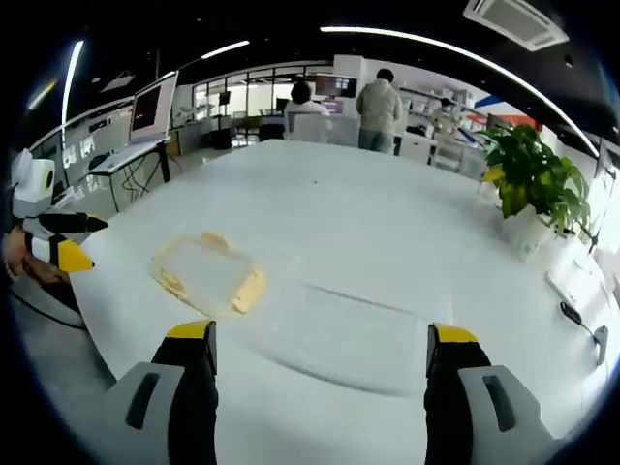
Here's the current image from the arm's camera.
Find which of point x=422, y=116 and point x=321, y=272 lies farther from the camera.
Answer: Point x=422, y=116.
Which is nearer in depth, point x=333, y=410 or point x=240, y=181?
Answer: Point x=333, y=410.
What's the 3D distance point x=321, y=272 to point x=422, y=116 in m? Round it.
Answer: 5.18 meters.
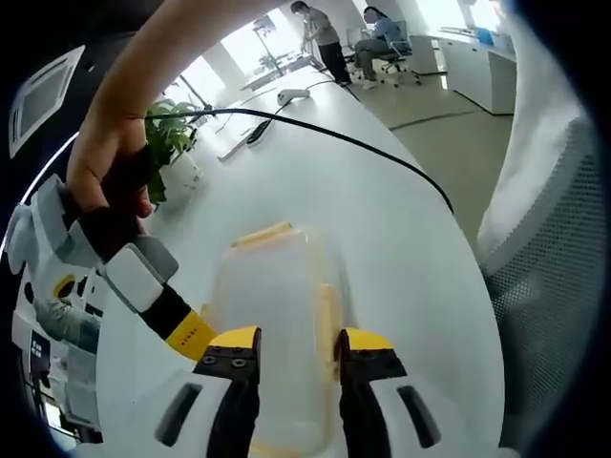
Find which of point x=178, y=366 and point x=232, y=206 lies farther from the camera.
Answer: Point x=232, y=206.
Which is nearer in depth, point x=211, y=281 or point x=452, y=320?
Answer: Point x=452, y=320.
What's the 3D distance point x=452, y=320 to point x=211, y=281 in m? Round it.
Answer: 0.32 meters.
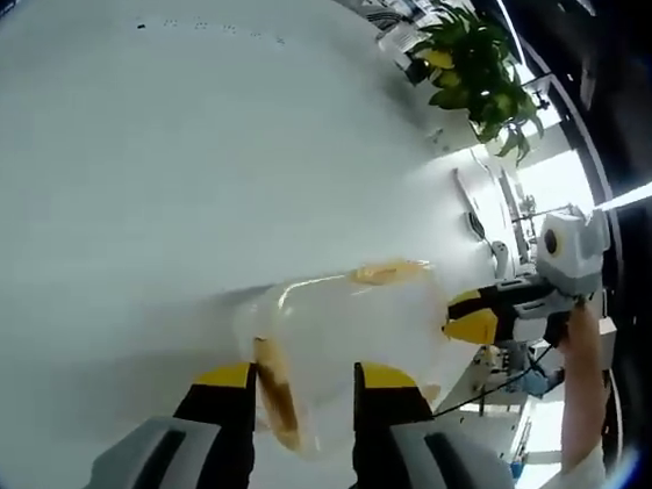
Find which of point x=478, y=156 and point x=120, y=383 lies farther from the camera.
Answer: Point x=478, y=156.
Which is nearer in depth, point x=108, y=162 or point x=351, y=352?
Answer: Point x=108, y=162.
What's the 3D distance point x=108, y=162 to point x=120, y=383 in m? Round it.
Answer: 0.16 meters.
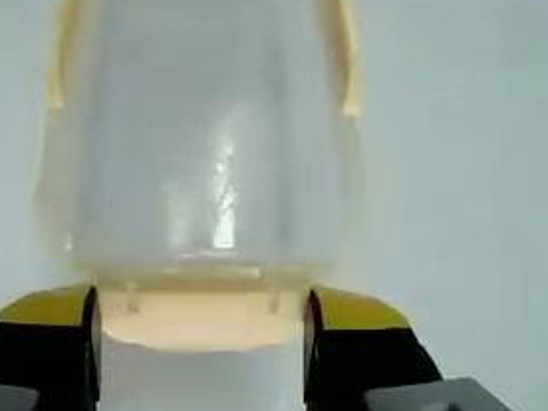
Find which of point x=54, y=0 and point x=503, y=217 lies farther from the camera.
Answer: Point x=503, y=217.
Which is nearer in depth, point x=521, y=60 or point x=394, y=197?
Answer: Point x=394, y=197.
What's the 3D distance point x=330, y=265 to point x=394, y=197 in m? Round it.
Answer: 0.06 meters.
